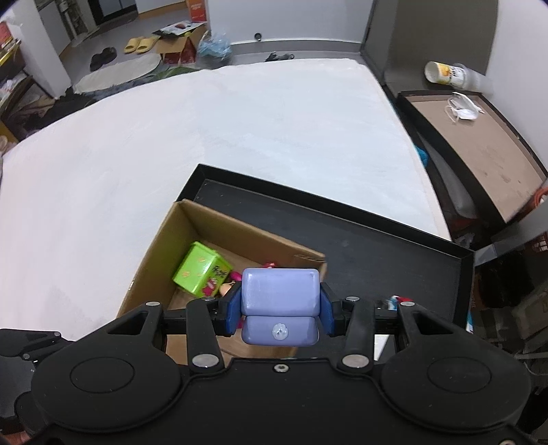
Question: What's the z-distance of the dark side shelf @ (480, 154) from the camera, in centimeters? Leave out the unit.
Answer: 43.7

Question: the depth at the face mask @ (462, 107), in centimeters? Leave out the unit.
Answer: 48.8

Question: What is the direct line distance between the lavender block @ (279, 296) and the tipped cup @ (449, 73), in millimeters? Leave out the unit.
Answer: 717

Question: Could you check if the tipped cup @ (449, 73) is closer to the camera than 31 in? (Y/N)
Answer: Y

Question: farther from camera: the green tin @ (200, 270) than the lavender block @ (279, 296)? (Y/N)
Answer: Y

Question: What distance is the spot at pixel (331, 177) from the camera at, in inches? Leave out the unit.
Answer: 14.5

